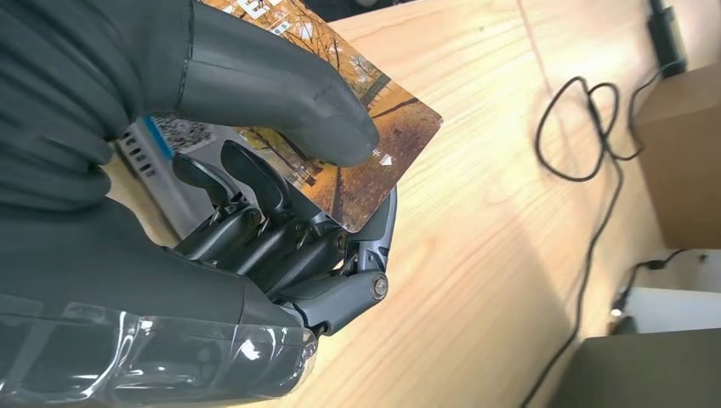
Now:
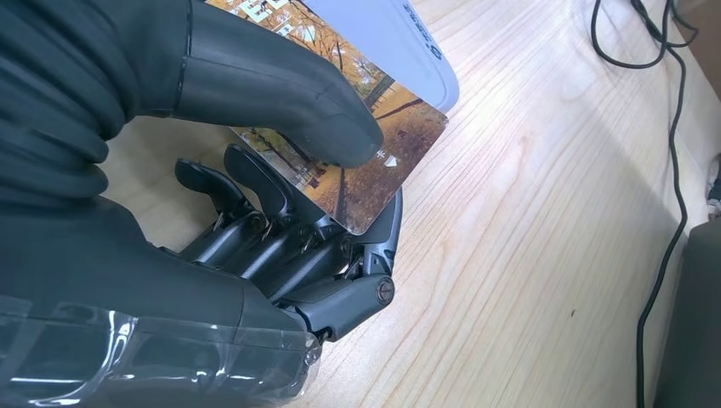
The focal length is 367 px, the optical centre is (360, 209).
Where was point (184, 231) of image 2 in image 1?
hidden
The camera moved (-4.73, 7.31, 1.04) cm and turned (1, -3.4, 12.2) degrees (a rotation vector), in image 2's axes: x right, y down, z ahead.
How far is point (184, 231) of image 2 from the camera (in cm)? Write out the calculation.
Same point in image 1: hidden, so can't triangulate
Depth by eye ≈ 16.6 cm
